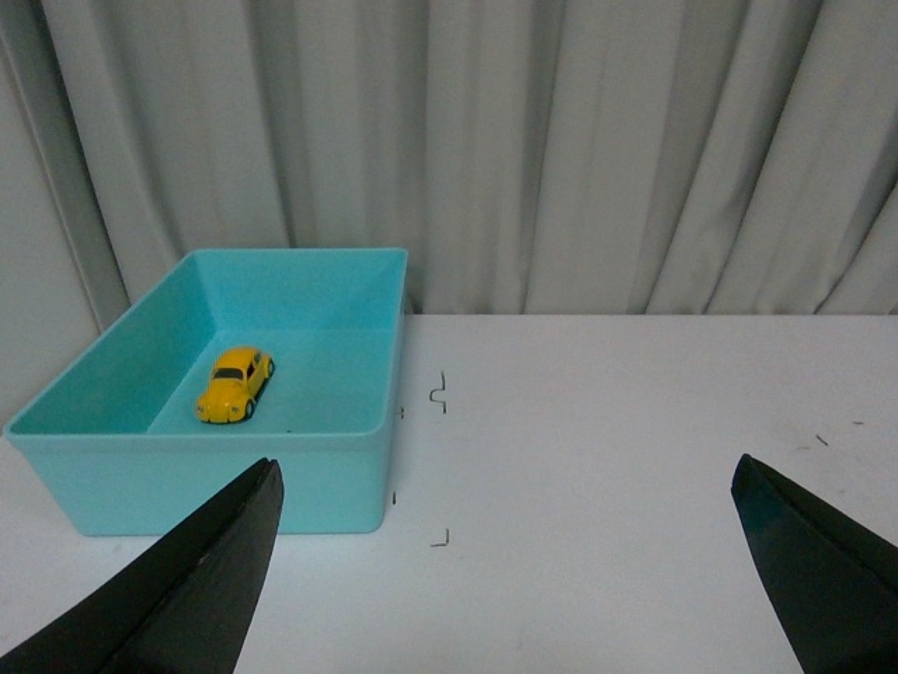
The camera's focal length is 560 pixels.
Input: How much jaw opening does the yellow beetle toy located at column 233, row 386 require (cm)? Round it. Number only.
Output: 5
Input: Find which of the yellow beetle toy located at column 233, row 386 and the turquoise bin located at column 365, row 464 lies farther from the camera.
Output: yellow beetle toy
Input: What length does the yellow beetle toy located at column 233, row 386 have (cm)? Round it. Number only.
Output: 8
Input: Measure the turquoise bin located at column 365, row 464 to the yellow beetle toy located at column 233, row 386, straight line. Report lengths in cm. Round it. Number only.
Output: 20
